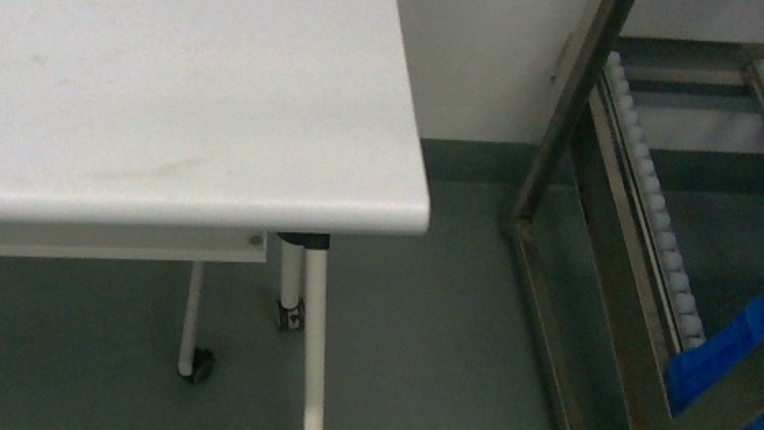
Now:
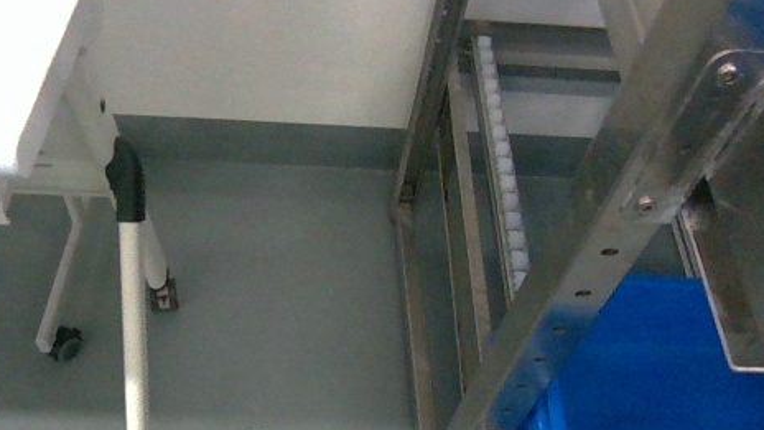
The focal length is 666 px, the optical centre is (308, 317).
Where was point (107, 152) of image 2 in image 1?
hidden
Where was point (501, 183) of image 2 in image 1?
[650, 202]
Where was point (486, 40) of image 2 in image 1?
[616, 55]
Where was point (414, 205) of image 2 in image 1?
[532, 220]
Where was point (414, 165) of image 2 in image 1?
[539, 181]
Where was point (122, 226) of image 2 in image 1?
[312, 254]
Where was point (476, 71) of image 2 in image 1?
[609, 87]
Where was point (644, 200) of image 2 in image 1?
out of view
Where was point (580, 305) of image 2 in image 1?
out of view
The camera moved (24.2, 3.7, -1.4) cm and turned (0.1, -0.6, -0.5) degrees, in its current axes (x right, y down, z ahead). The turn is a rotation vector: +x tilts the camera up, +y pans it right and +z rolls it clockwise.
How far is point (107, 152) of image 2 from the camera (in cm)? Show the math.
In image 1: hidden, so can't triangulate
Estimated depth ≈ 77.9 cm
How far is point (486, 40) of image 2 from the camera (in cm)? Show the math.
In image 1: (616, 55)
Lens distortion: small
Without the rotation = (616, 55) rotated by (-0.1, 0.6, 0.5) degrees = (627, 58)
Parallax in x = 627 − 486 = 141 px
Pixels from centre = 627 − 308 = 319 px
Depth = (focal length × move right − pixels from centre × move ahead) / parallax = (666 × 24.2 − 319 × (-1.4)) / 141 = (16117.2 − (-446.6)) / 141 = 16563.8 / 141 = 117.5 cm
